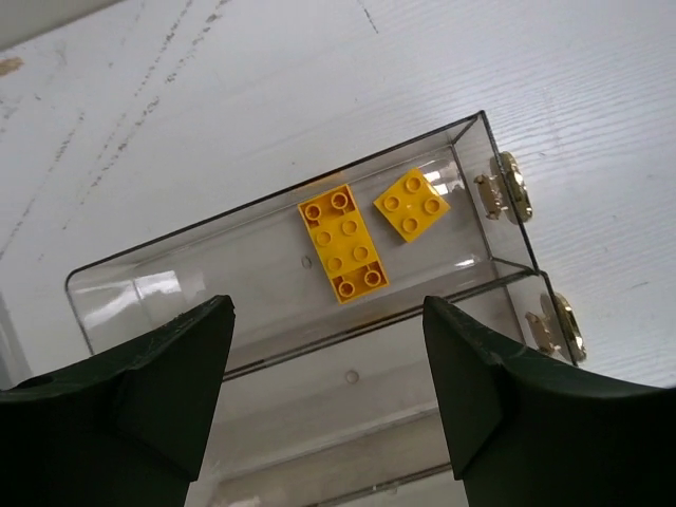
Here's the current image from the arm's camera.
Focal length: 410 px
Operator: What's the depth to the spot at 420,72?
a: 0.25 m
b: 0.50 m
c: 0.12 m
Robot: a
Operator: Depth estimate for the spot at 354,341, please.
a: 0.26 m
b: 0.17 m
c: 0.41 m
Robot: a
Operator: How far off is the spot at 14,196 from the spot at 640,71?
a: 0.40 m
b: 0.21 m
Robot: a
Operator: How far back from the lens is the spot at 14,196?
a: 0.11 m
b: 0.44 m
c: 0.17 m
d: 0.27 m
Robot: d
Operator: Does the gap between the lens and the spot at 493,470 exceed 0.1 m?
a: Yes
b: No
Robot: b
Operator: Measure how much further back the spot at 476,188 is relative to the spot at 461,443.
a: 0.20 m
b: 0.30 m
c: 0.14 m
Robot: c
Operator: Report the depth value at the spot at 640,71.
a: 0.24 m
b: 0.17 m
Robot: a
